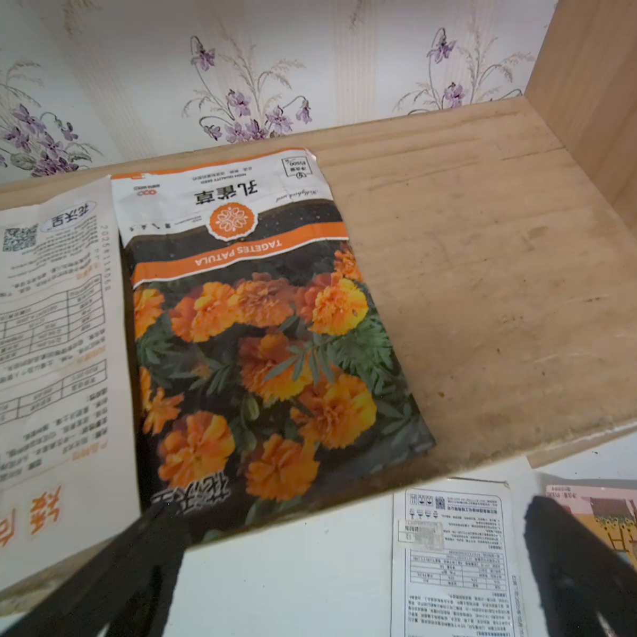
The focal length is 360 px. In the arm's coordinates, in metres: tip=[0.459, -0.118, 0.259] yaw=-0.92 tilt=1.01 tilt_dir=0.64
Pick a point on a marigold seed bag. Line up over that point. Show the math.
Marigold seed bag: pixel (279, 412)
Going straight down, the gripper lands at: (355, 535)
Gap right in the image ≈ -0.029 m
Gap up in the image ≈ 0.035 m
Image right, in the arm's axes = (cos(yaw), sin(yaw)) = (cos(-0.92), sin(-0.92)) = (0.606, -0.796)
Image up, in the arm's axes = (-sin(yaw), cos(yaw)) = (0.796, 0.606)
Move = gap right · image right + gap up · image up = -0.029 · (0.606, -0.796) + 0.035 · (0.796, 0.606) = (0.010, 0.044) m
Target = tip + move = (0.459, -0.118) + (0.010, 0.044) = (0.469, -0.074) m
Distance to move = √(0.010² + 0.044²) = 0.045 m
Already lined up (within 0.02 m)? 0.045 ≥ 0.02, so no
